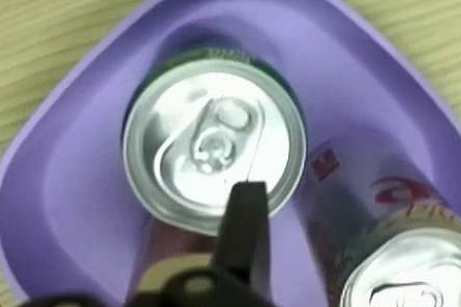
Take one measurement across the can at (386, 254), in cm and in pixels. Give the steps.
Real span ≈ 5.3 cm
Edge pixels: (330, 303), (446, 204)
Span in pixels = sqrt((446 - 330)^2 + (303 - 204)^2) = 153 px
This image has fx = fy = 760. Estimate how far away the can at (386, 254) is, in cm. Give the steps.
Depth = focal length * real span / span in pixels = 760 * 5.3 / 153 = 26.3 cm
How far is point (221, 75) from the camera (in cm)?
22.0
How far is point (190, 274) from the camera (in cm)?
11.7
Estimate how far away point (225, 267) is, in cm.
12.4
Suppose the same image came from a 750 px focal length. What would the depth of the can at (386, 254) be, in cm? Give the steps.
Depth = focal length * real span / span in pixels = 750 * 5.3 / 153 = 26.0 cm
